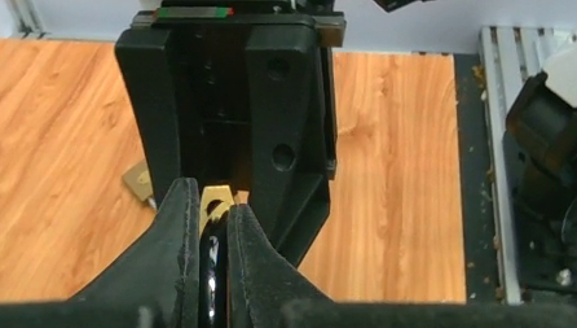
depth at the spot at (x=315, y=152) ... 21.1 centimetres
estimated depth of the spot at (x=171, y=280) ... 8.3 centimetres
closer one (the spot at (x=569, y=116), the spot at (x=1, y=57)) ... the spot at (x=569, y=116)
